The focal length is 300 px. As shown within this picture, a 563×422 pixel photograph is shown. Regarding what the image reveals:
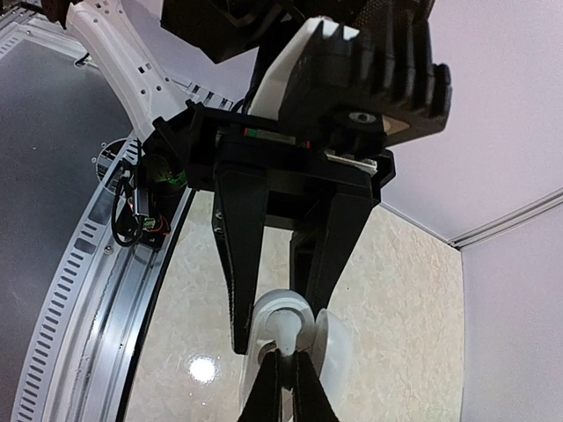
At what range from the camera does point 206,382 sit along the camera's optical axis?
335 millimetres

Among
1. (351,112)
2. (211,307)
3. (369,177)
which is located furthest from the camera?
(211,307)

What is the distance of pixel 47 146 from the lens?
0.342m

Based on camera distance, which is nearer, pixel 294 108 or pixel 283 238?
pixel 294 108

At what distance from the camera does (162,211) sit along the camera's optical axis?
0.388 m

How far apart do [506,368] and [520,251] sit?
11.54 inches

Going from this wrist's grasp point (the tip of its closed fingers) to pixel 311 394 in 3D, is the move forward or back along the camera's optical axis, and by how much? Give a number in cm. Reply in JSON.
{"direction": "back", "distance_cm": 2.8}

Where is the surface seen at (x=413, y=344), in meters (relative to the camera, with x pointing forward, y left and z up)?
(0.526, -0.265, -0.272)

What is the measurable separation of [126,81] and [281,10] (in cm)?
19.6

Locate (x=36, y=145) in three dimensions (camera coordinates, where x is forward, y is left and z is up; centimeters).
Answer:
(33.2, 36.4, 9.5)

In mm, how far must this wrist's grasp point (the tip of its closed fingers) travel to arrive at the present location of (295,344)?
9

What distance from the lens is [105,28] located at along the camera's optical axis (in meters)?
0.247

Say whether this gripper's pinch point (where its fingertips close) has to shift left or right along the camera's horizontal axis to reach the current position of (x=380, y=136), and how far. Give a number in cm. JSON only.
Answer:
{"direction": "right", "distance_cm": 2.7}

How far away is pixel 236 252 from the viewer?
0.115 metres

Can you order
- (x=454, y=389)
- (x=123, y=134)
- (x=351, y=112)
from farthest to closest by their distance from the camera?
(x=454, y=389) > (x=123, y=134) > (x=351, y=112)

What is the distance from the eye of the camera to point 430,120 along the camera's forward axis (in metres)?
0.060

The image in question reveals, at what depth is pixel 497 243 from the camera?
2.179 feet

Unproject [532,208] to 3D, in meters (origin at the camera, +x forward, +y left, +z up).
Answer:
(0.578, -0.633, 0.003)

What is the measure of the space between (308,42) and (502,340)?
781 millimetres

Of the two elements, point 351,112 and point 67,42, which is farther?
point 67,42

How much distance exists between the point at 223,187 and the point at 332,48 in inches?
2.93

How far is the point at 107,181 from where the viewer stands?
0.375 m

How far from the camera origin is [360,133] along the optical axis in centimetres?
8.3

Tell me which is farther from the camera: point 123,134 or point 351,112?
point 123,134

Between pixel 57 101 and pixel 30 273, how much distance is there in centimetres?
27.8

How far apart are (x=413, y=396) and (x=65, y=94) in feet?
2.752

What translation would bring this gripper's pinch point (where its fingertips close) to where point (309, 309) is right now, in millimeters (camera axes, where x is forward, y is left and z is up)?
(16, -9, 15)
